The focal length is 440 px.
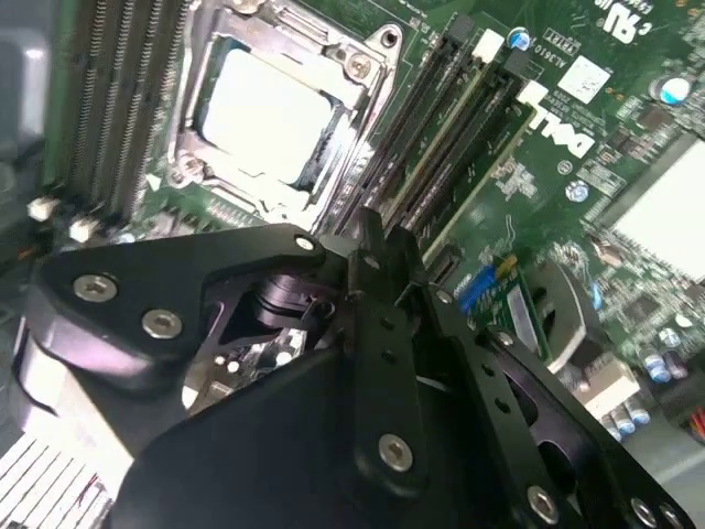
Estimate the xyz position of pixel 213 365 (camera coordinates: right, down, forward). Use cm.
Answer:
(-7.8, 5.9, 24.8)

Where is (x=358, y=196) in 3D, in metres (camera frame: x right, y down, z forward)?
(0.003, -0.027, 0.186)

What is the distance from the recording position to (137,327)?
0.225ft

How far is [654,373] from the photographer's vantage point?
0.662 feet

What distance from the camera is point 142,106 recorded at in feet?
0.593

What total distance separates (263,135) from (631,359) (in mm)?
199

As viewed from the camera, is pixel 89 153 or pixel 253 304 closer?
pixel 253 304

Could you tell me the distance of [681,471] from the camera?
0.200 metres

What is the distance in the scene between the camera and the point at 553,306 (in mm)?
146

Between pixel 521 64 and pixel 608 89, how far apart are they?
0.039 metres

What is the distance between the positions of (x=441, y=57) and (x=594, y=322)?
0.102 metres

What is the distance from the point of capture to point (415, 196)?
0.182 meters

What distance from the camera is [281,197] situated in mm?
189

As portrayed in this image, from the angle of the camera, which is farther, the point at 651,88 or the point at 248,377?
the point at 248,377

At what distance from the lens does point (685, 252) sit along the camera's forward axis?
0.554 ft

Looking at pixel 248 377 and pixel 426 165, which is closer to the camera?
pixel 426 165

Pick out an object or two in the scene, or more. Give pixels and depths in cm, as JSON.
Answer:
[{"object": "socket", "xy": [271, 111], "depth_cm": 16.8}]

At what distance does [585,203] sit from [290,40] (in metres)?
0.130
